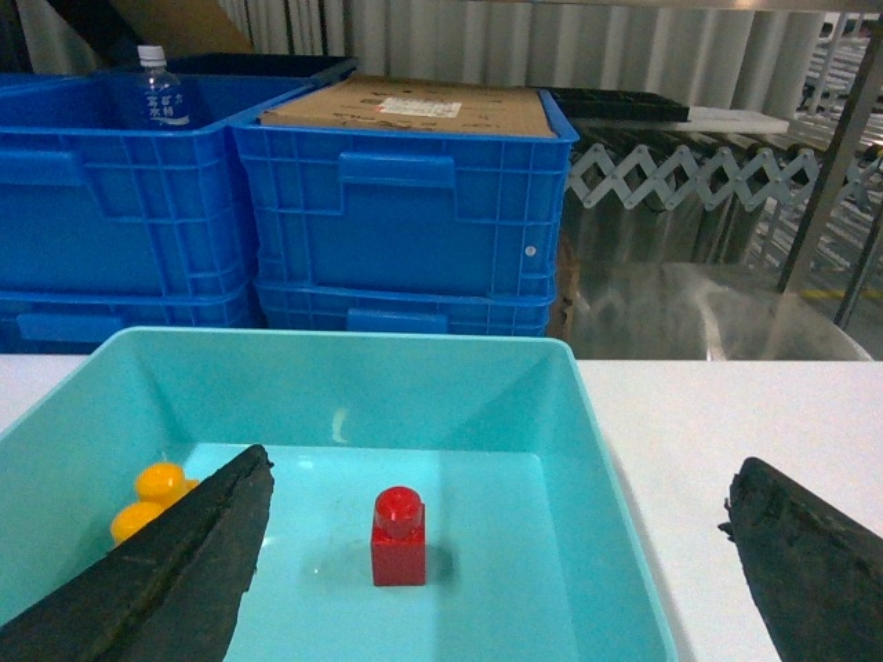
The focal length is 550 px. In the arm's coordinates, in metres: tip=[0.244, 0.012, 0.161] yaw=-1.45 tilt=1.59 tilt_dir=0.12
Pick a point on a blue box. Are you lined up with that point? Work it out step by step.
Blue box: at (613, 484)
Where the gripper would land if lowered vertically: below the picture
Error right in the picture ≈ 0.069 m
Error up in the picture ≈ 0.121 m
Picture right, in the arm's axes = (cos(yaw), sin(yaw)) = (cos(-1.45), sin(-1.45)) = (0.121, -0.993)
Picture up, in the arm's axes = (-sin(yaw), cos(yaw)) = (0.993, 0.121)
Move = error right × picture right + error up × picture up = 0.069 × (0.121, -0.993) + 0.121 × (0.993, 0.121) = (0.129, -0.054) m
New position = tip + move = (0.244, 0.012) + (0.129, -0.054) = (0.373, -0.042) m
Length of the move = √(0.129² + (-0.054)²) = 0.140 m
Lined up (within 0.02 m)? 0.140 ≥ 0.02, so no
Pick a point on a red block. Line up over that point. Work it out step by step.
Red block: at (398, 537)
Where the gripper would land if lowered vertically: below the picture
Error right in the picture ≈ -0.038 m
Error up in the picture ≈ 0.139 m
Picture right, in the arm's axes = (cos(yaw), sin(yaw)) = (cos(-1.45), sin(-1.45)) = (0.121, -0.993)
Picture up, in the arm's axes = (-sin(yaw), cos(yaw)) = (0.993, 0.121)
Move = error right × picture right + error up × picture up = -0.038 × (0.121, -0.993) + 0.139 × (0.993, 0.121) = (0.133, 0.055) m
New position = tip + move = (0.244, 0.012) + (0.133, 0.055) = (0.377, 0.067) m
Length of the move = √(0.133² + 0.055²) = 0.144 m
Already lined up (within 0.02 m)? 0.144 ≥ 0.02, so no
